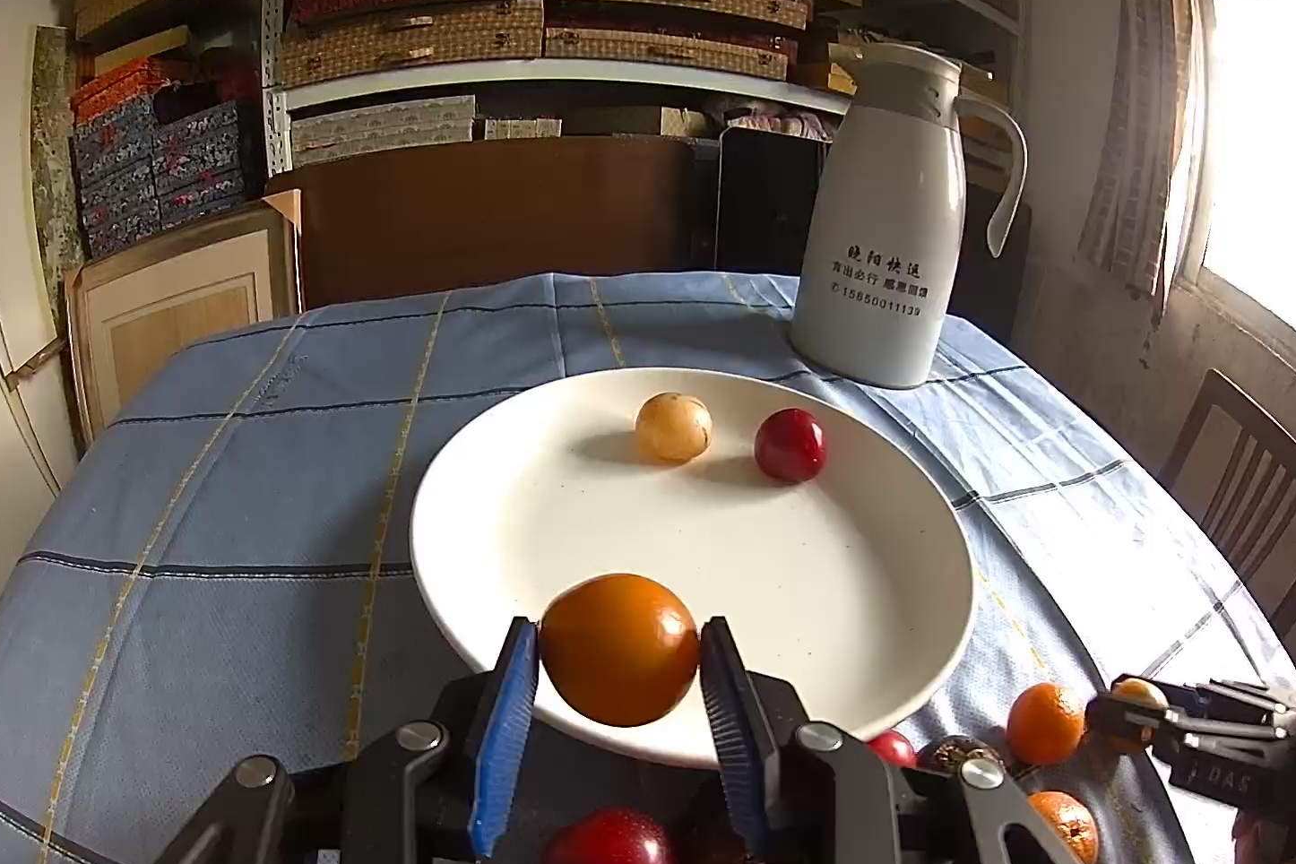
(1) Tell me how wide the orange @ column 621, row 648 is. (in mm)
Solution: 34 millimeters.
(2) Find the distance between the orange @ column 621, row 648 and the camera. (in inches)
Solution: 4.4 inches.
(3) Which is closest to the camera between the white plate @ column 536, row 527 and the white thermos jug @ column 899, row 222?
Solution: The white plate.
